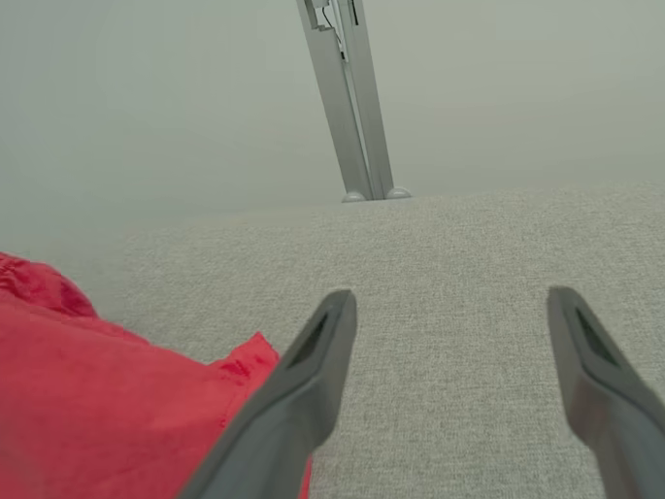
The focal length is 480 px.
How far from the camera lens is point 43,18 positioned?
0.708 m

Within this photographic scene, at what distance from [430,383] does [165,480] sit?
0.374 feet

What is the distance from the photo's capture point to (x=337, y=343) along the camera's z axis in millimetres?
98

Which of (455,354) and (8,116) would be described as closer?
(455,354)

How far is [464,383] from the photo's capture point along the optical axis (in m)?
0.217

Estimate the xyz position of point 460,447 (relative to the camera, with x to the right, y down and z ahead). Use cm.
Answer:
(5.3, 8.3, 19.2)

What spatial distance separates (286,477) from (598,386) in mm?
52

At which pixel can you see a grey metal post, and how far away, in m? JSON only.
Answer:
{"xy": [341, 63], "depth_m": 0.642}

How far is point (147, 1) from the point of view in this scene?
66.0 cm

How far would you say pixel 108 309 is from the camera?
0.350 meters

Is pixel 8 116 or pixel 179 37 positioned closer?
pixel 179 37

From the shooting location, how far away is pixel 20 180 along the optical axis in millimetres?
872

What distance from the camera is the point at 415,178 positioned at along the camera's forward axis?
0.700 meters

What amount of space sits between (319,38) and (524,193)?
0.374 m

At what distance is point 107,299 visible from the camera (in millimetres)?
359

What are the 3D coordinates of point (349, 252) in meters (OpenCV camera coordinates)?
(0.014, 0.003, 0.341)

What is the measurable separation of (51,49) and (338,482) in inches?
29.38
